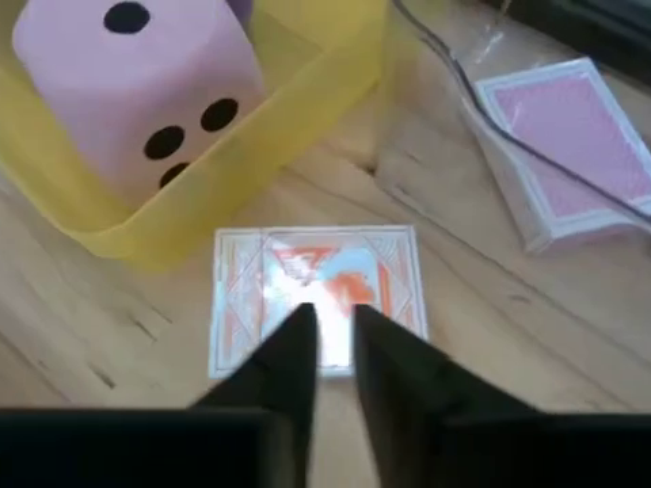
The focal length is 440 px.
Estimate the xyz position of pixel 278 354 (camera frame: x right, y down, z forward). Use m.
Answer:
(-0.008, 0.019, 0.076)

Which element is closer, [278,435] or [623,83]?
[278,435]

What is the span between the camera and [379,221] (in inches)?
8.86

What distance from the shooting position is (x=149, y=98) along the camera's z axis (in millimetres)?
152

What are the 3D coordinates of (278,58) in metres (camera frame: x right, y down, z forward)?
(-0.028, -0.110, 0.260)

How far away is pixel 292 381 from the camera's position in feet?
0.22

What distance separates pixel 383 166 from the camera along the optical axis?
23.7 cm

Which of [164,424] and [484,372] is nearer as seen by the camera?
[164,424]

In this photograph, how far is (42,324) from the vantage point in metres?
0.20

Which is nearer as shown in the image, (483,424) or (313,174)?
(483,424)

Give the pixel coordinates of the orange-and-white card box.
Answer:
[315, 293]

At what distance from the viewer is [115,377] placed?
0.618 feet

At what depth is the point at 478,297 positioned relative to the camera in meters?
0.21

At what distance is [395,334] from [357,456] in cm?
11.9

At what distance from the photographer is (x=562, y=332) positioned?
210 millimetres

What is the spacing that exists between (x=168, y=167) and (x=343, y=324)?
9.8 centimetres

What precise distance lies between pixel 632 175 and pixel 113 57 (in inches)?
9.06

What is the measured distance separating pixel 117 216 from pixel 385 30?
15.9 cm
